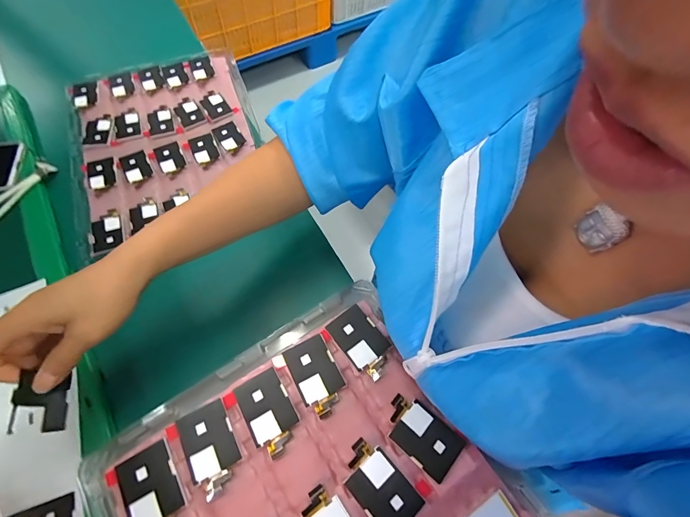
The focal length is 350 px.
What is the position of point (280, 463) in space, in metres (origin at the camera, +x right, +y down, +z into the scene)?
(-0.046, 0.149, 0.256)

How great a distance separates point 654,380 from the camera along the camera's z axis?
0.13 m

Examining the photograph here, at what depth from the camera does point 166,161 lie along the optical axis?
475mm

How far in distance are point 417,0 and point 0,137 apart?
0.62 meters

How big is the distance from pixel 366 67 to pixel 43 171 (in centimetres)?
44.6

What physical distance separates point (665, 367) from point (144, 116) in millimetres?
606

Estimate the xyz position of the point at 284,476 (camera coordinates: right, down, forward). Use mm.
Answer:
(-43, 155, 251)

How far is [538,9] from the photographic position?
0.17 meters

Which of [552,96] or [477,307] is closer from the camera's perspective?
[552,96]

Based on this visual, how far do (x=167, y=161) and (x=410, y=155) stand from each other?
36.3 cm

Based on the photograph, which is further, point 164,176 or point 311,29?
point 311,29

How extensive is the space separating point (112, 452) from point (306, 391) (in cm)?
14.7

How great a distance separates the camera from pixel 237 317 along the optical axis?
1.476 feet

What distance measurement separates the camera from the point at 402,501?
0.24 meters

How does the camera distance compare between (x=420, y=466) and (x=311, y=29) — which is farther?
(x=311, y=29)

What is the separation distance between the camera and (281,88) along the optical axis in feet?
5.23

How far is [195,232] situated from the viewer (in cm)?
31.2

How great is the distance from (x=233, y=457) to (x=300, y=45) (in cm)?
164.1

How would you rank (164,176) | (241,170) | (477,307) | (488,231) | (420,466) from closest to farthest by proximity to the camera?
(488,231) < (477,307) < (420,466) < (241,170) < (164,176)

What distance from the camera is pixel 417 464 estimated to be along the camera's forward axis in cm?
25.3

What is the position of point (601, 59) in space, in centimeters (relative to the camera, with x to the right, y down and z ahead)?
(4.9, -3.8, 6.8)

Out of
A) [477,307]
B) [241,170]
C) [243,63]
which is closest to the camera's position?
[477,307]

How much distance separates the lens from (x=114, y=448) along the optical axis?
10.23 inches
